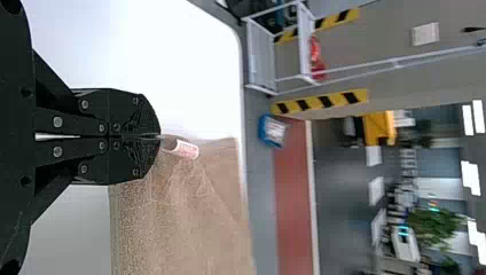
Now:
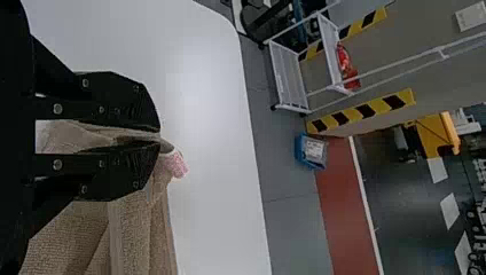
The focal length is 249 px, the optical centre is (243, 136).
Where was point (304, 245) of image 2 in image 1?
[255, 214]
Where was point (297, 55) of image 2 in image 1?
[272, 37]
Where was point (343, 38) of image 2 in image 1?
[316, 29]
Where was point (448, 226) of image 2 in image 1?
[374, 202]
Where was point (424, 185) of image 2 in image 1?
[361, 167]
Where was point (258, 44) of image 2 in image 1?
[237, 19]
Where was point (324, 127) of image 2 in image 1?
[287, 110]
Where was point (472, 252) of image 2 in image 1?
[385, 224]
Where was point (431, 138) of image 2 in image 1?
[374, 129]
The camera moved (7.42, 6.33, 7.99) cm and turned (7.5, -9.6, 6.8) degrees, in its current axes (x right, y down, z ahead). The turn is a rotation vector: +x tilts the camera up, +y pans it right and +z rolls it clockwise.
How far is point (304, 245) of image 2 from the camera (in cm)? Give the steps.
Same point in image 1: (255, 214)
Lens distortion: small
Without the rotation = (255, 214) rotated by (-7.5, 9.6, -6.8) degrees = (311, 249)
Parallax in x = 311 − 304 = 7 px, too small to triangulate
Estimated depth ≈ 172.6 cm
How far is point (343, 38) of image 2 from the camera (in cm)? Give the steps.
Same point in image 1: (316, 29)
Lens distortion: small
Without the rotation = (316, 29) rotated by (-7.5, 9.6, -6.8) degrees = (347, 50)
Parallax in y = 50 − 38 = 12 px
Pixels from centre = 50 − 136 = -86 px
Depth = (focal length × move down − pixels from centre × move ahead) / parallax = (249 × 6.33 − (-86) × 7.99) / 12 = (1576.17 − (-687.14)) / 12 = 2263.31 / 12 = 188.6 cm
